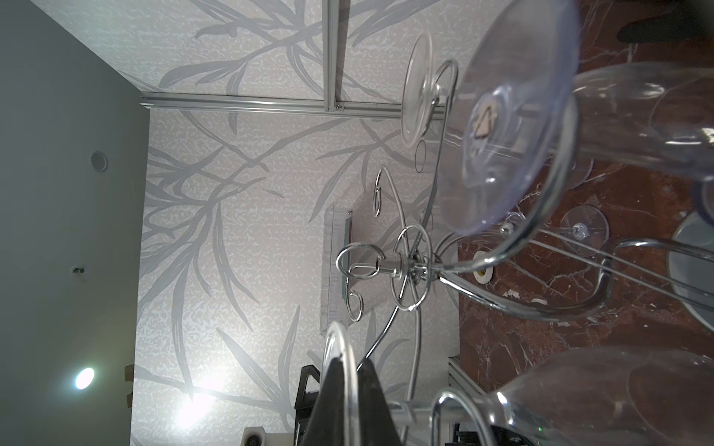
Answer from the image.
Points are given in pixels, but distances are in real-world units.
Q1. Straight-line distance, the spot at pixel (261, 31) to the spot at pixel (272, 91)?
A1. approx 204mm

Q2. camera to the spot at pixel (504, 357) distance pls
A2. Maybe 538mm.

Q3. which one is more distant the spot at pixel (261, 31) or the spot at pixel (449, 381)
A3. The spot at pixel (449, 381) sits farther back.

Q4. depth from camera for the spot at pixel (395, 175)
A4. Maybe 812mm.

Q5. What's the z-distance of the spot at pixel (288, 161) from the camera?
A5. I'd estimate 788mm.

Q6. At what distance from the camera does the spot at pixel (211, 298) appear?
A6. Around 746mm.

